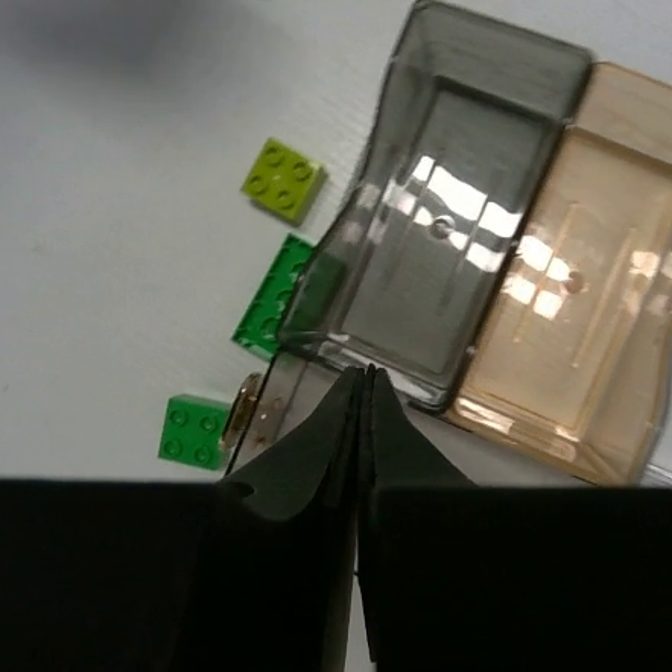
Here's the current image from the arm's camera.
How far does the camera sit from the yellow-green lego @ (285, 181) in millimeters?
297
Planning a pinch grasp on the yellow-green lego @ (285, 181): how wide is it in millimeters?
34
